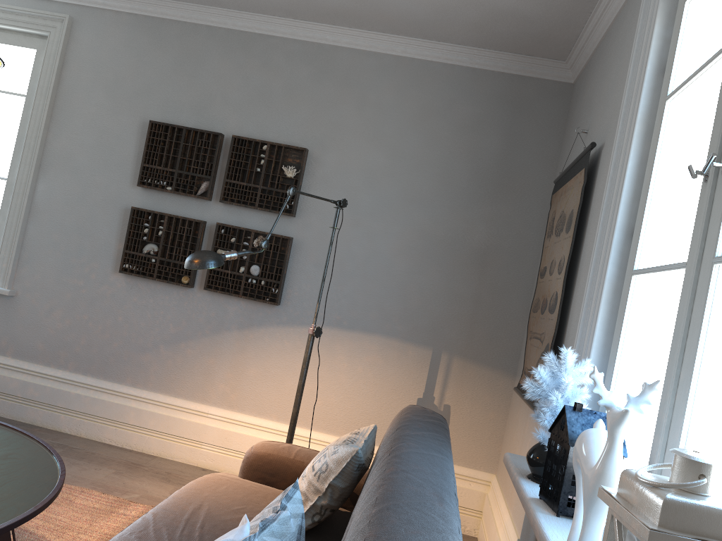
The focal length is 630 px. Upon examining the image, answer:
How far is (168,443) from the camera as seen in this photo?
3.74m

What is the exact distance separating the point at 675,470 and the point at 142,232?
3417 millimetres

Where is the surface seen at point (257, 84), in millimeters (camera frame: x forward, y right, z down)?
(3851, -640, -1124)

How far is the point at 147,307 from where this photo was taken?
12.6ft

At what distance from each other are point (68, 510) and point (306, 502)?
1.39 m

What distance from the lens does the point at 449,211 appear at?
3.67 metres

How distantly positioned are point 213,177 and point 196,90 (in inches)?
22.9

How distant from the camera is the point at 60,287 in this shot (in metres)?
3.92

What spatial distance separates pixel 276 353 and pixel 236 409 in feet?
1.36

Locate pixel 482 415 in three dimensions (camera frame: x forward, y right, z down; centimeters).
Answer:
(358, 70, 85)

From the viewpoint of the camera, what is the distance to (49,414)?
3840 millimetres

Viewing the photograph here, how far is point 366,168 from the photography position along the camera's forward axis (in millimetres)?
3741

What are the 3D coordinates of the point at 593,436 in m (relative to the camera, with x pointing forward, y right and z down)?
(1.29, 0.48, 0.35)

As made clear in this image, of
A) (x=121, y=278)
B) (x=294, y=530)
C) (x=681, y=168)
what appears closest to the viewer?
(x=294, y=530)

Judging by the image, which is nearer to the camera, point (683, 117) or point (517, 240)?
point (683, 117)

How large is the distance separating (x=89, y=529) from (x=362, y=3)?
2.86m

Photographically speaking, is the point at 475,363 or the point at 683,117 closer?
the point at 683,117

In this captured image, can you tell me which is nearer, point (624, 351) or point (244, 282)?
point (624, 351)

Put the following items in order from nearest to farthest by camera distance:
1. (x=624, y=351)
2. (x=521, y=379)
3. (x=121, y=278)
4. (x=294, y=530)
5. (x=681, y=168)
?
(x=294, y=530) < (x=681, y=168) < (x=624, y=351) < (x=521, y=379) < (x=121, y=278)

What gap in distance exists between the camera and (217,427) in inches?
146

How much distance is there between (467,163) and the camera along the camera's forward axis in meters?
3.67

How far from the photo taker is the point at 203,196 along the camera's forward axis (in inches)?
151

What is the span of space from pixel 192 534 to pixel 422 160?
8.23 feet
